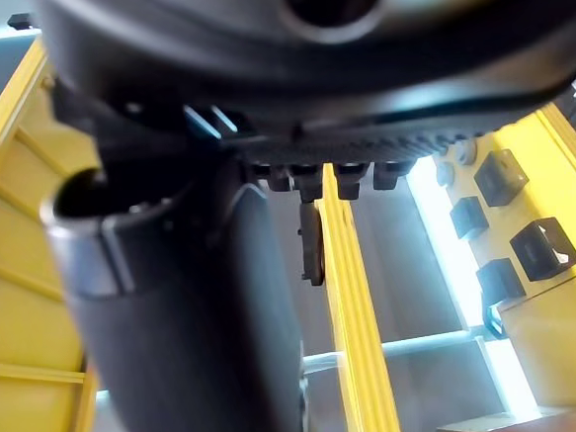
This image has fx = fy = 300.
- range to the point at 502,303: 79.2 centimeters.
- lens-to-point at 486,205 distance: 83.0 centimeters.
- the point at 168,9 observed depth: 4.6 centimeters.
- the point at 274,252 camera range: 6.9 centimeters.
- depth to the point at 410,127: 6.2 centimeters.
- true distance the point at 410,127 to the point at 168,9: 4.8 centimeters.
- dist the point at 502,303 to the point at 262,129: 97.8 centimeters.
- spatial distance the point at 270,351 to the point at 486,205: 95.8 centimeters.
